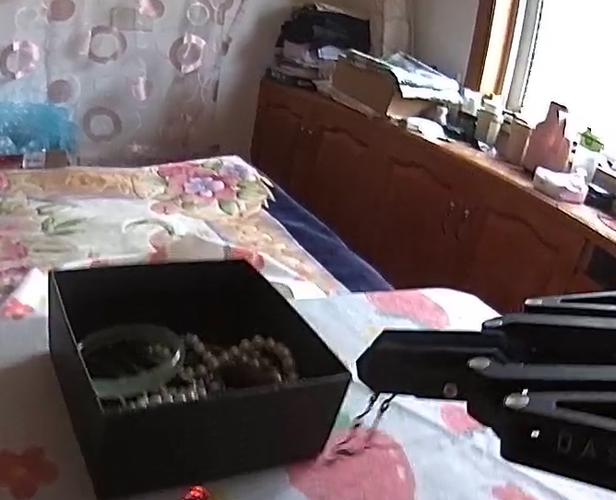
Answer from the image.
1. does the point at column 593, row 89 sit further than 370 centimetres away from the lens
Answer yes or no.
No.
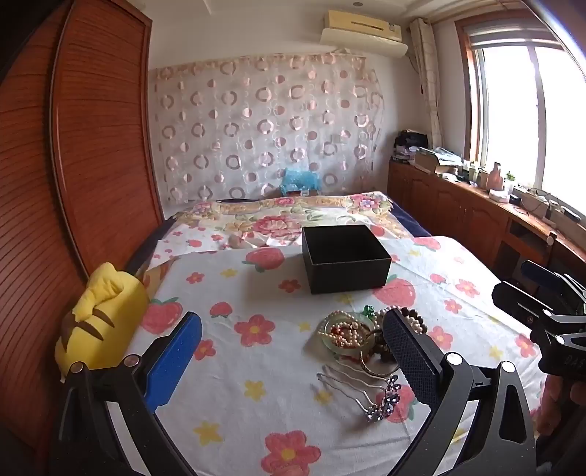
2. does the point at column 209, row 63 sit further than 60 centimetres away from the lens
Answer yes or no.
Yes.
